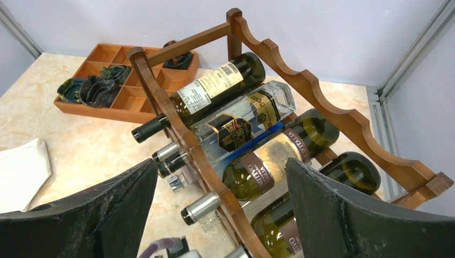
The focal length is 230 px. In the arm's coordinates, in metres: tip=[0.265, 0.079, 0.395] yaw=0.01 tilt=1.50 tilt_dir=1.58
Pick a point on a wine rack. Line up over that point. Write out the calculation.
Wine rack: pixel (425, 184)
Going straight down, the gripper lands at: (228, 222)
Error right in the picture ≈ 0.224 m
Error up in the picture ≈ 0.032 m
Picture right, in the arm's axes = (cos(yaw), sin(yaw)) = (cos(0.01), sin(0.01)) = (1.000, 0.010)
Picture up, in the arm's axes = (-sin(yaw), cos(yaw)) = (-0.010, 1.000)
Move = error right * picture right + error up * picture up = 0.224 * (1.000, 0.010) + 0.032 * (-0.010, 1.000) = (0.224, 0.034) m
New position = tip + move = (0.265, 0.079) + (0.224, 0.034) = (0.489, 0.113) m
Length of the move = sqrt(0.224^2 + 0.034^2) = 0.227 m
Already lined up (within 0.02 m)? 0.227 >= 0.02, so no
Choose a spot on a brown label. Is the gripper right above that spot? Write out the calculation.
Brown label: pixel (268, 116)
Going straight down, the gripper lands at: (228, 222)
Error right in the picture ≈ 0.071 m
Error up in the picture ≈ 0.195 m
Picture right, in the arm's axes = (cos(yaw), sin(yaw)) = (cos(0.01), sin(0.01)) = (1.000, 0.010)
Picture up, in the arm's axes = (-sin(yaw), cos(yaw)) = (-0.010, 1.000)
Move = error right * picture right + error up * picture up = 0.071 * (1.000, 0.010) + 0.195 * (-0.010, 1.000) = (0.069, 0.196) m
New position = tip + move = (0.265, 0.079) + (0.069, 0.196) = (0.334, 0.275) m
Length of the move = sqrt(0.069^2 + 0.196^2) = 0.208 m
Lined up (within 0.02 m)? 0.208 >= 0.02, so no
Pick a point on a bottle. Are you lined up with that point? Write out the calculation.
Bottle: pixel (239, 75)
Going straight down, the gripper lands at: (228, 222)
Error right in the picture ≈ 0.023 m
Error up in the picture ≈ 0.287 m
Picture right, in the arm's axes = (cos(yaw), sin(yaw)) = (cos(0.01), sin(0.01)) = (1.000, 0.010)
Picture up, in the arm's axes = (-sin(yaw), cos(yaw)) = (-0.010, 1.000)
Move = error right * picture right + error up * picture up = 0.023 * (1.000, 0.010) + 0.287 * (-0.010, 1.000) = (0.020, 0.287) m
New position = tip + move = (0.265, 0.079) + (0.020, 0.287) = (0.285, 0.366) m
Length of the move = sqrt(0.020^2 + 0.287^2) = 0.288 m
Lined up (within 0.02 m)? 0.288 >= 0.02, so no
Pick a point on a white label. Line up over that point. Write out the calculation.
White label: pixel (193, 94)
Going straight down, the gripper lands at: (228, 222)
Error right in the picture ≈ -0.067 m
Error up in the picture ≈ 0.247 m
Picture right, in the arm's axes = (cos(yaw), sin(yaw)) = (cos(0.01), sin(0.01)) = (1.000, 0.010)
Picture up, in the arm's axes = (-sin(yaw), cos(yaw)) = (-0.010, 1.000)
Move = error right * picture right + error up * picture up = -0.067 * (1.000, 0.010) + 0.247 * (-0.010, 1.000) = (-0.069, 0.246) m
New position = tip + move = (0.265, 0.079) + (-0.069, 0.246) = (0.196, 0.325) m
Length of the move = sqrt((-0.069)^2 + 0.246^2) = 0.255 m
Already lined up (within 0.02 m)? 0.255 >= 0.02, so no
